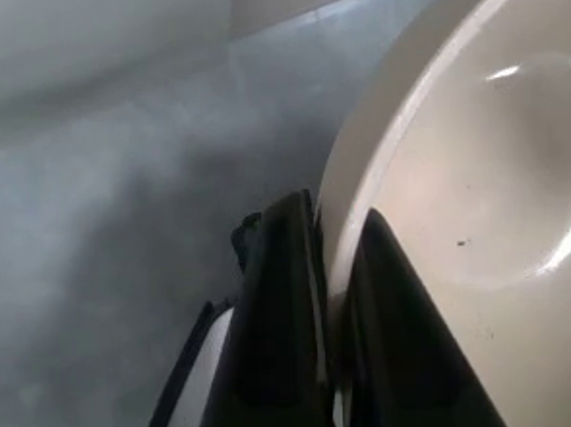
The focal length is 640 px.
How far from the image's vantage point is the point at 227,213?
680 millimetres

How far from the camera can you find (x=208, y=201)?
2.221ft

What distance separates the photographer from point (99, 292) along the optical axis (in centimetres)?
65.7

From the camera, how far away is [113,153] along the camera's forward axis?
66.4cm

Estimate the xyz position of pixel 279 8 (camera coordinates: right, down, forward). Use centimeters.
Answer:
(-0.6, -17.2, 54.0)

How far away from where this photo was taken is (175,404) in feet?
1.523

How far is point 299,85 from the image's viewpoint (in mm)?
698

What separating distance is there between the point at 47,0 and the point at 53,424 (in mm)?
489

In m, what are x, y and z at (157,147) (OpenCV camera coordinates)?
(-0.137, -0.069, 0.672)

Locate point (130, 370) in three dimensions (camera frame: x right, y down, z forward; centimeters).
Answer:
(-16.6, 16.8, 65.8)

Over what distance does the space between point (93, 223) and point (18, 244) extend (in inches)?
3.15

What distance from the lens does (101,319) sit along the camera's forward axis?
0.656m

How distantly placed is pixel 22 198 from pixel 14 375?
0.187 m

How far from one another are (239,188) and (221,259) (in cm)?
8.0

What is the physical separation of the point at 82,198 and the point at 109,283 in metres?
0.094

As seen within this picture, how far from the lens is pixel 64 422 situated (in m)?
0.648

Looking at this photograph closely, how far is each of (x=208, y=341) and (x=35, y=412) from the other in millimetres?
290

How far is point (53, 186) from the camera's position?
25.71 inches
